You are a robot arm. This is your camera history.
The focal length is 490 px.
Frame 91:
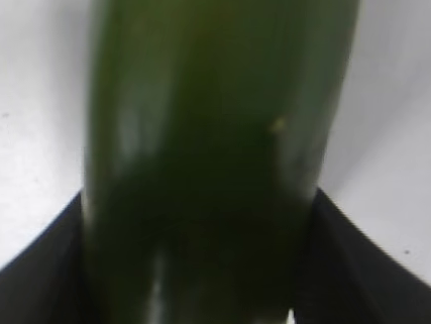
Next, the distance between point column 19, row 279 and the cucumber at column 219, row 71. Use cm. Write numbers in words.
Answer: Five centimetres
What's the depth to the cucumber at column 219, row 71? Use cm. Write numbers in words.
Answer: Seven centimetres
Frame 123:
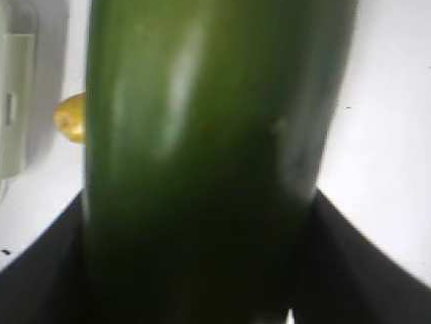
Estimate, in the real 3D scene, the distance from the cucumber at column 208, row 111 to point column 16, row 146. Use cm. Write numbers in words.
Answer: Twenty-four centimetres
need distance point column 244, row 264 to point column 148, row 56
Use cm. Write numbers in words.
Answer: Four centimetres
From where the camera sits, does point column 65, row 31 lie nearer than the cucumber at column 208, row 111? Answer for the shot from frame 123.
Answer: Nope
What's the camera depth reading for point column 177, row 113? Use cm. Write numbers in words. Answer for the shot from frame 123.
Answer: Seven centimetres
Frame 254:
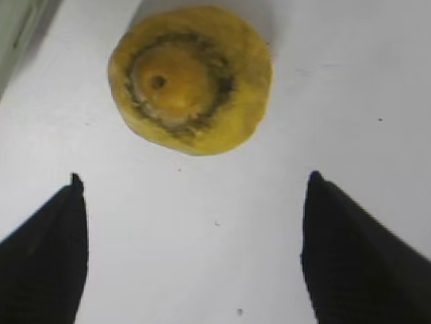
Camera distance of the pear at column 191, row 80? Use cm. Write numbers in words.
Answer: Eighteen centimetres
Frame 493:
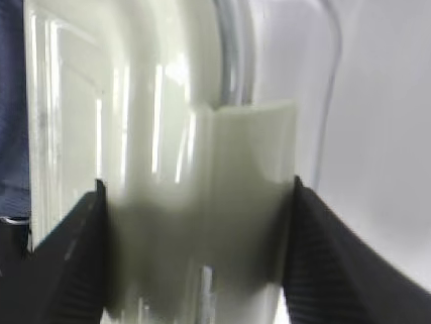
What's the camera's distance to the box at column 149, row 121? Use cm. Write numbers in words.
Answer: Ten centimetres
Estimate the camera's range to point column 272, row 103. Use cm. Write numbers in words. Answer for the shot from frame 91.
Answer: Eight centimetres
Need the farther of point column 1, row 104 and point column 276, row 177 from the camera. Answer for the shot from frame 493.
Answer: Point column 1, row 104
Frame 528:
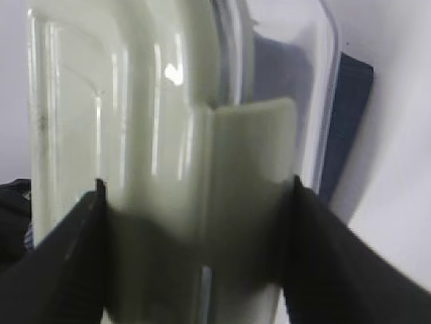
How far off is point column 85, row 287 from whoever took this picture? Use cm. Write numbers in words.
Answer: Nine centimetres
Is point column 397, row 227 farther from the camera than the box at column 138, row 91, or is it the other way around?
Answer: Point column 397, row 227
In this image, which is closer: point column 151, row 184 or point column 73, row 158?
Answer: Point column 151, row 184
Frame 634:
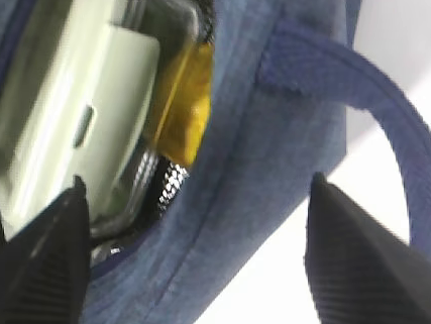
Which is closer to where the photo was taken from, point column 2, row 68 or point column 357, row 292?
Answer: Point column 357, row 292
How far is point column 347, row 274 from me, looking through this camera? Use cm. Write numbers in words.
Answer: Ten centimetres
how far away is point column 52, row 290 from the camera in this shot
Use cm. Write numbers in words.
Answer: Ten centimetres
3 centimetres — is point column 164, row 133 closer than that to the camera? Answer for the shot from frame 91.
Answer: Nope
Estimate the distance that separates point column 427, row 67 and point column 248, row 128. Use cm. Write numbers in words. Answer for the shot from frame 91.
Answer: Five centimetres
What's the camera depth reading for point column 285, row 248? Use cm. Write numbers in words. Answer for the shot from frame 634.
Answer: Thirty centimetres
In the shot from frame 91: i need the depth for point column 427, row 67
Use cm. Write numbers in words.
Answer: Eleven centimetres
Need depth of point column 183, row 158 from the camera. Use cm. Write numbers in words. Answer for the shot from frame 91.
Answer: Eight centimetres
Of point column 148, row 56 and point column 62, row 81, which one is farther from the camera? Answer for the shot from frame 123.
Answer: Point column 62, row 81
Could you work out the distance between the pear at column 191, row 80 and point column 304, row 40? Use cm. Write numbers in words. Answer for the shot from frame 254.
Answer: Ten centimetres
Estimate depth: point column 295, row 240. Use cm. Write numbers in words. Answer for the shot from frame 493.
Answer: Ten centimetres
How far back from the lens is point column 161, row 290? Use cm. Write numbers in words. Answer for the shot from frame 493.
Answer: Ten centimetres
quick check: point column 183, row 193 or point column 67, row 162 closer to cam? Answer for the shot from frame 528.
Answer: Point column 183, row 193
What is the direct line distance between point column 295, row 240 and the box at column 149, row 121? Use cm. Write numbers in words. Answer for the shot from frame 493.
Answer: Four centimetres
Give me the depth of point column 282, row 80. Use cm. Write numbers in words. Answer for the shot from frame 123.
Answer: Seven centimetres
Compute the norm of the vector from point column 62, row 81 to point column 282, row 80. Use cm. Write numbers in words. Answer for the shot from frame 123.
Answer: Twenty-seven centimetres
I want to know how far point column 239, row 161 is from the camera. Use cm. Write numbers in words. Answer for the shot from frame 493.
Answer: Nine centimetres
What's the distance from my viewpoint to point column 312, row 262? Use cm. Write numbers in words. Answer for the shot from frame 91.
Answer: Ten centimetres
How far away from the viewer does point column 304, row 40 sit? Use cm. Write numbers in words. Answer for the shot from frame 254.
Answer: Twenty-six centimetres
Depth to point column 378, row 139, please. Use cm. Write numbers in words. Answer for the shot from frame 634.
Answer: Twenty-seven centimetres
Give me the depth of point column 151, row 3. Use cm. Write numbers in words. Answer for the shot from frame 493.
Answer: Nine centimetres
